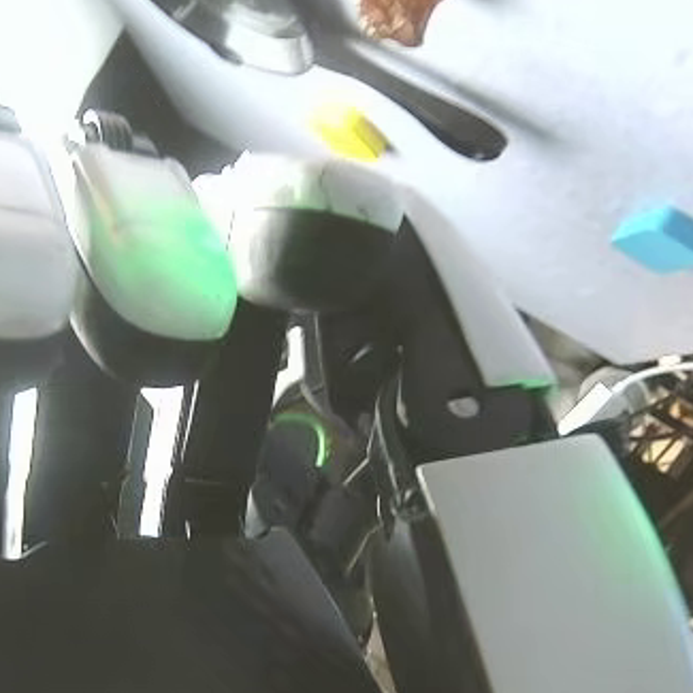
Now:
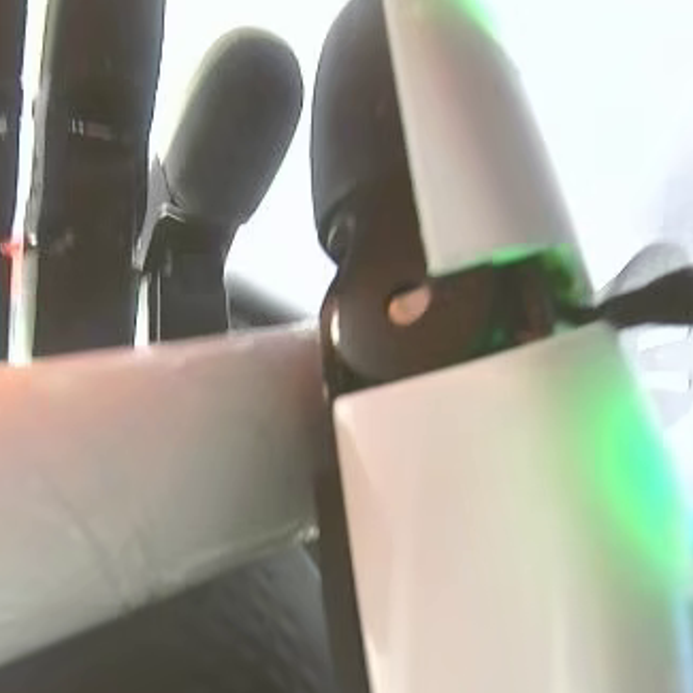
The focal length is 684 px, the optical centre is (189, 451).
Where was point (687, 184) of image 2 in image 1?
out of view
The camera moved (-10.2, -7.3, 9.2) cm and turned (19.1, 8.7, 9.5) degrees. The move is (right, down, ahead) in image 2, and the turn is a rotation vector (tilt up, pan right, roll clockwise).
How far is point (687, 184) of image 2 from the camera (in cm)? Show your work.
Same point in image 1: out of view, so can't triangulate
Estimated depth ≈ 17.1 cm
